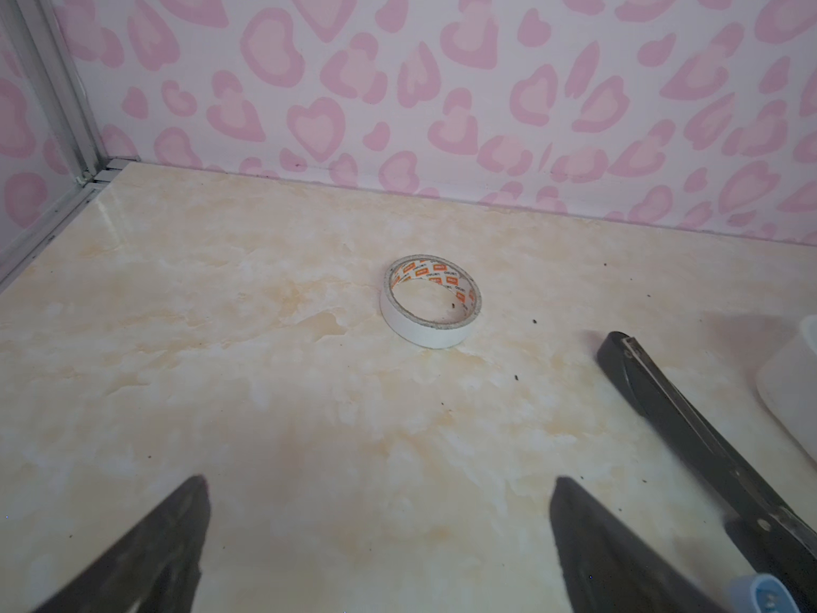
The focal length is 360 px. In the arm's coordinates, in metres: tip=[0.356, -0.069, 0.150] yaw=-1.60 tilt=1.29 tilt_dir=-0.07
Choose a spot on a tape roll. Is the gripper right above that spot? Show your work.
Tape roll: pixel (430, 334)
Where the gripper would land: (335, 603)
Offset right in the picture: about 0.066 m
Offset up in the picture: about 0.163 m
Picture right, in the arm's axes = (cos(yaw), sin(yaw)) = (cos(-1.60), sin(-1.60)) = (-0.029, -1.000)
Picture up, in the arm's axes = (-sin(yaw), cos(yaw)) = (1.000, -0.029)
Move = offset right * picture right + offset up * picture up = 0.066 * (-0.029, -1.000) + 0.163 * (1.000, -0.029) = (0.161, -0.071) m
Target = tip + move = (0.356, -0.069) + (0.161, -0.071) = (0.517, -0.140) m
Distance to move = sqrt(0.161^2 + (-0.071)^2) = 0.176 m
Lined up (within 0.02 m)? 0.176 >= 0.02, so no
